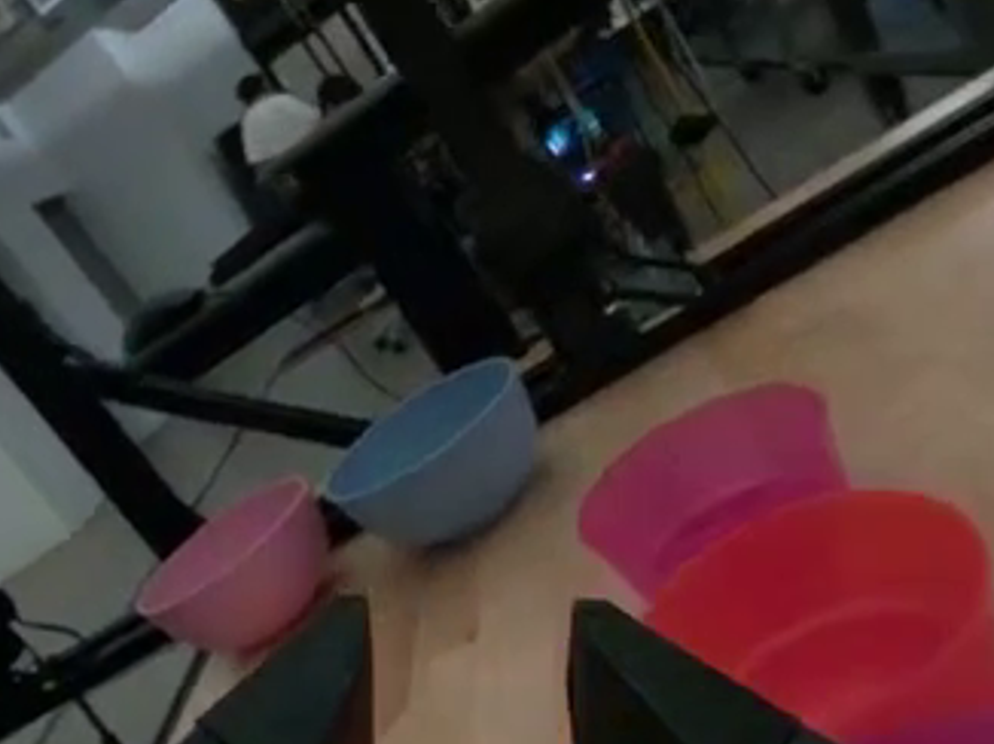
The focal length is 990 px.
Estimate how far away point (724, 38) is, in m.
4.034
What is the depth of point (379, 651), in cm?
58.1
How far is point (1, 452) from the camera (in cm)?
506.6
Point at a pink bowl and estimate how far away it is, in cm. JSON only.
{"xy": [739, 458], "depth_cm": 46.5}
